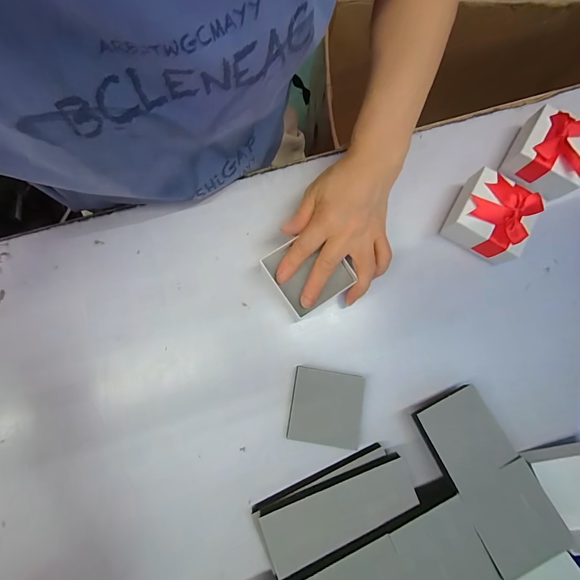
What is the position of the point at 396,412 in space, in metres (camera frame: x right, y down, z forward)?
(0.101, 0.117, 0.289)

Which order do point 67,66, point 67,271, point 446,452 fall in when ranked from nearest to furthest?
point 67,66, point 446,452, point 67,271

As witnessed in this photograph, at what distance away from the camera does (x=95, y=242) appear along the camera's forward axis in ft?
1.011

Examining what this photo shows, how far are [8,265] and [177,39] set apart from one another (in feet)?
0.945

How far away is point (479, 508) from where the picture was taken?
0.240 metres

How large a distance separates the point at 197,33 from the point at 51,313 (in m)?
0.282

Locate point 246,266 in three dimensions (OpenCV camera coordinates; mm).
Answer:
(-46, -24, 313)

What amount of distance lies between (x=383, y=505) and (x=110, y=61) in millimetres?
368

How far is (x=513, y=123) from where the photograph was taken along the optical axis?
1.181 feet

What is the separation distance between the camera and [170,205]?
32.0 cm

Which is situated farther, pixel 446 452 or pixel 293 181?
pixel 293 181

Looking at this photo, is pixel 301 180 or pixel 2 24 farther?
pixel 301 180

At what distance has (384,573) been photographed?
0.235 meters

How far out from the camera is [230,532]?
0.888ft

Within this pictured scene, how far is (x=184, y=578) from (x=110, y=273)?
0.936 feet

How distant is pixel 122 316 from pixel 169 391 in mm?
88

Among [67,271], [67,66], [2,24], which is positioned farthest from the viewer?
[67,271]

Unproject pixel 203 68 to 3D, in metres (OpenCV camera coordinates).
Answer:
(-0.052, -0.132, 0.178)

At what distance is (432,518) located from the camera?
0.808 feet

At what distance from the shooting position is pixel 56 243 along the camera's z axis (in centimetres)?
30.3

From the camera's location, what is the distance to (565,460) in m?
0.281

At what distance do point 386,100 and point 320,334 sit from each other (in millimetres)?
223

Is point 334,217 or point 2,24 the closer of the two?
point 2,24
